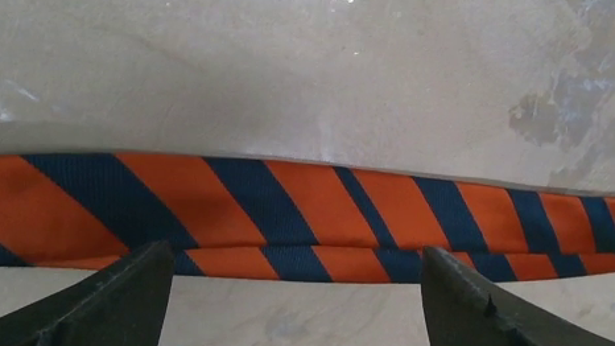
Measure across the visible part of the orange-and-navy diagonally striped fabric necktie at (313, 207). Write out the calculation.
Physical size ≈ 5.2 cm
Edge pixels: (312, 280), (314, 165)
Size in pixels = √((314 - 312)² + (280 - 165)²) = 115 px
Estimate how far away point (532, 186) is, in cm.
27.9
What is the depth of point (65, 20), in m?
0.169
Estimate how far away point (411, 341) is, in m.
0.275
